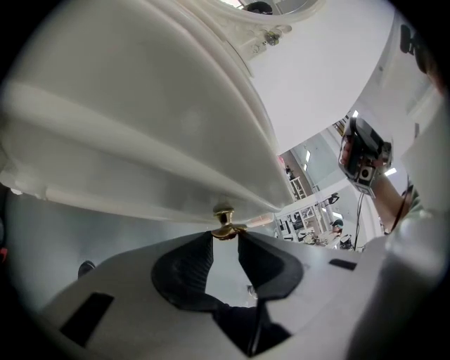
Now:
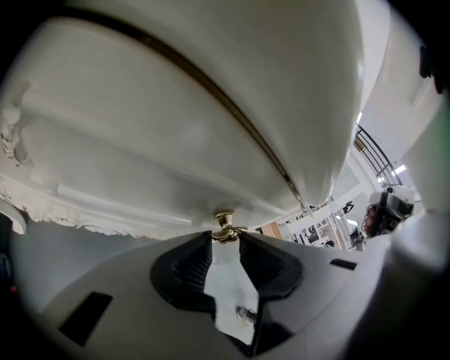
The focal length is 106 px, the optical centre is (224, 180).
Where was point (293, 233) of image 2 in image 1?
[279, 218]
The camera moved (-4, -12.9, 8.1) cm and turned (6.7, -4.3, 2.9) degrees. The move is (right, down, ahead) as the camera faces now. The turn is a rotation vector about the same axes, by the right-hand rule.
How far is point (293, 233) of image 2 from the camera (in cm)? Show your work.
In image 1: (279, 218)
Lens distortion: too large to triangulate
Depth by eye ~ 264.3 cm
